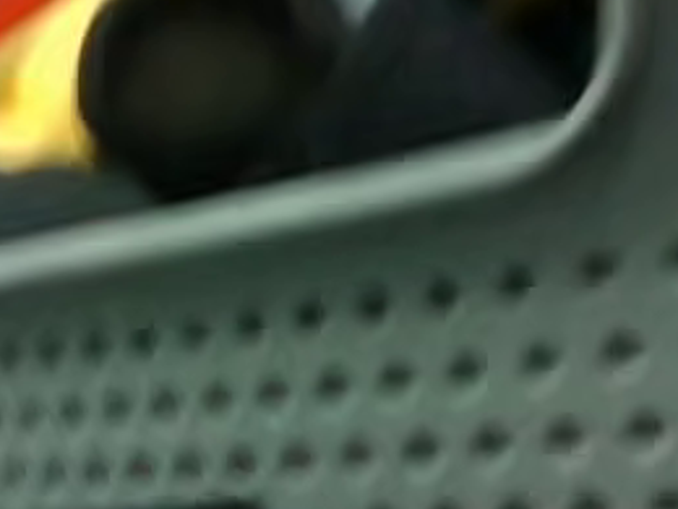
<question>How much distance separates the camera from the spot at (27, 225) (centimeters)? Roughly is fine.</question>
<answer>27 centimeters</answer>
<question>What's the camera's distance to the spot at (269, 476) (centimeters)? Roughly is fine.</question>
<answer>24 centimeters</answer>
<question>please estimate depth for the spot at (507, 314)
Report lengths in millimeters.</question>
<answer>206 millimeters</answer>
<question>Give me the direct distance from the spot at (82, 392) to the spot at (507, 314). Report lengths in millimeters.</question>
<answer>78 millimeters</answer>
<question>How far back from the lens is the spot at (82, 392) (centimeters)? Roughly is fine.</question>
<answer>25 centimeters</answer>
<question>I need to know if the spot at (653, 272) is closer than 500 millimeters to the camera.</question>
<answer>Yes</answer>
